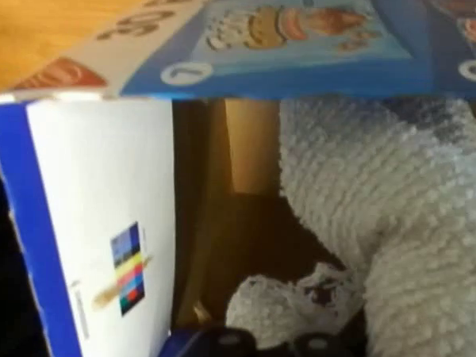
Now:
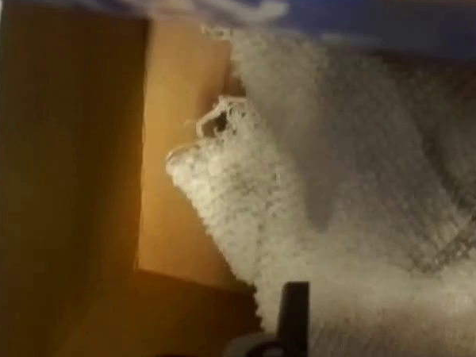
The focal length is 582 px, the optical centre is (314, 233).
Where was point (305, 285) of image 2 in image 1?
on the gripper
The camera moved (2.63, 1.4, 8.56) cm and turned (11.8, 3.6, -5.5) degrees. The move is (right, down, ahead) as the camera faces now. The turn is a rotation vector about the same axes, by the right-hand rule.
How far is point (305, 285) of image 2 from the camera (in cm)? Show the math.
Same point in image 1: it moves with the camera, so can't triangulate
Depth ≈ 15.5 cm
